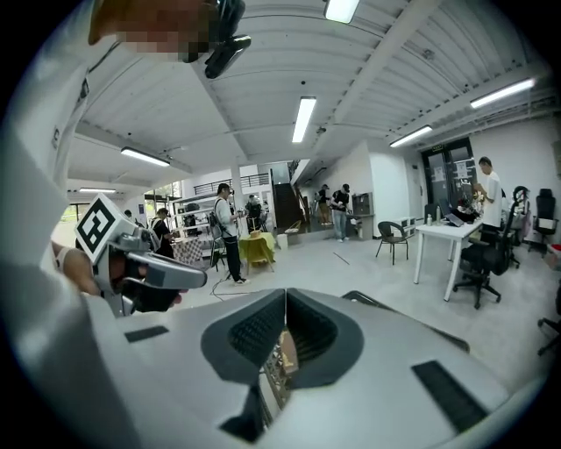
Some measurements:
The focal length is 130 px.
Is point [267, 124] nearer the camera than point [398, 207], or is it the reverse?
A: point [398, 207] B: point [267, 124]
B
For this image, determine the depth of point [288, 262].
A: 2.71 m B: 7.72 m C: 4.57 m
A
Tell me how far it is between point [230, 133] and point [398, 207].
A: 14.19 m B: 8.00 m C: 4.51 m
C
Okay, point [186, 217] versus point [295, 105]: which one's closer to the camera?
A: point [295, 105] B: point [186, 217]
A
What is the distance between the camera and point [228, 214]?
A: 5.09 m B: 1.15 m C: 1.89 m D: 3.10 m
C
